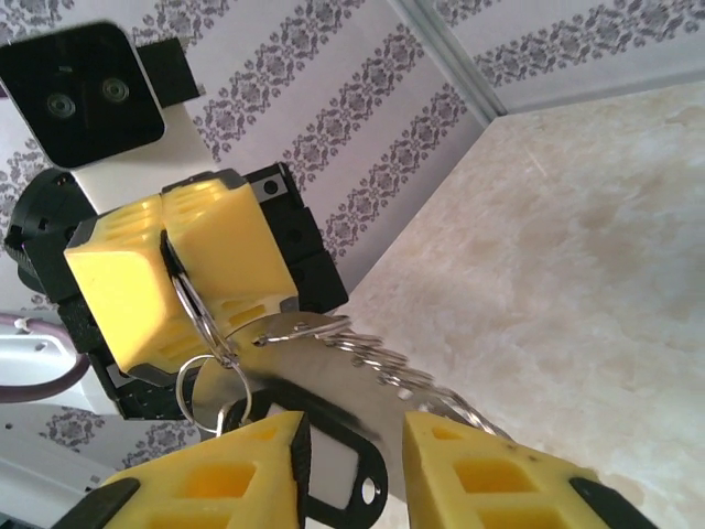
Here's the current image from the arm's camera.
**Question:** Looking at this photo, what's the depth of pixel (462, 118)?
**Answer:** 32.5 inches.

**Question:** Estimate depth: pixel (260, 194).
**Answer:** 7.2 inches.

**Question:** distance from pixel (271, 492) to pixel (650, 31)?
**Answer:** 26.1 inches.

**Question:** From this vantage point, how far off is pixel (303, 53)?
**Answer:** 27.6 inches.

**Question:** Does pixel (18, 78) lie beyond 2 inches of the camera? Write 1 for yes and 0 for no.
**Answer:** 1

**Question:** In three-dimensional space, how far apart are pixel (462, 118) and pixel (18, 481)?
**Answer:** 32.3 inches.

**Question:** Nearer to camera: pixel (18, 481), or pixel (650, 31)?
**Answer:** Pixel (18, 481).

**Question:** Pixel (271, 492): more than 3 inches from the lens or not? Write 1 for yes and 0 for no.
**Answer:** 0

